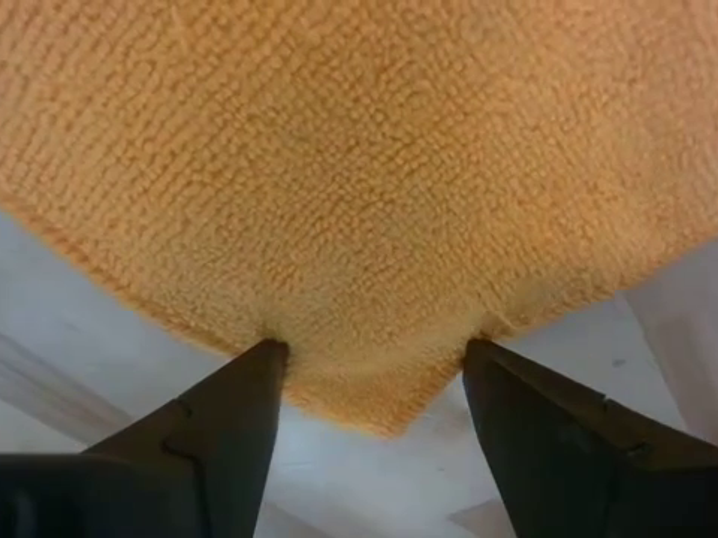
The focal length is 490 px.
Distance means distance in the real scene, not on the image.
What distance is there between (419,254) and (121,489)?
0.07 m

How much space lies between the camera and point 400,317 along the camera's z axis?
104 mm

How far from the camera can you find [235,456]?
7.1cm

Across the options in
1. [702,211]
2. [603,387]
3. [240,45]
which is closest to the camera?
[240,45]

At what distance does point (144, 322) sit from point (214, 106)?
48 mm

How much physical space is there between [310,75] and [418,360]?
65 millimetres

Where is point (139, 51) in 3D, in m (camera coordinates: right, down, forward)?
(-0.034, -0.033, 0.072)

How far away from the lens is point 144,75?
0.241ft

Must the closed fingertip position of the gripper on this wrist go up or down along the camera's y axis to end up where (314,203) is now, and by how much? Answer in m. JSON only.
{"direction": "up", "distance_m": 0.031}

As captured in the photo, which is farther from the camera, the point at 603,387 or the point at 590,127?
the point at 603,387

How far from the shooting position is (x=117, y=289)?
0.302ft

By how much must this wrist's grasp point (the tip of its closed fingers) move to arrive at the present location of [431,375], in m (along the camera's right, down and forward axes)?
(0.013, 0.005, 0.003)

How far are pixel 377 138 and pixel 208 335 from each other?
54 millimetres

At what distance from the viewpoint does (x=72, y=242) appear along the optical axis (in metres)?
0.09

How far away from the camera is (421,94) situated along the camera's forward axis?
0.266ft

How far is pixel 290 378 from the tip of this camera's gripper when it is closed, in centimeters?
2.0

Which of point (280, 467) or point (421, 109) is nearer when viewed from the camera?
point (421, 109)

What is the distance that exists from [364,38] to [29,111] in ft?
0.18

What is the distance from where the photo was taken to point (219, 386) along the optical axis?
77 mm

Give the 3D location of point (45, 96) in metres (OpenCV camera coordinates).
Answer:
(-0.049, -0.027, 0.073)

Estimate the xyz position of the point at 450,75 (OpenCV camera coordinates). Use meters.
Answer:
(0.015, -0.031, 0.080)

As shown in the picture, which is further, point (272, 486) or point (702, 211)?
point (272, 486)

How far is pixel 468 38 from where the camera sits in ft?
0.25

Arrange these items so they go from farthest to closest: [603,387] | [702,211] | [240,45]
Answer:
[603,387], [702,211], [240,45]

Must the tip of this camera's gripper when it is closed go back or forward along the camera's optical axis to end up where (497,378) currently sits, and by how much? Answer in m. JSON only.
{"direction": "back", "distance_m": 0.018}

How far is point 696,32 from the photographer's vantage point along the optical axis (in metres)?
0.08
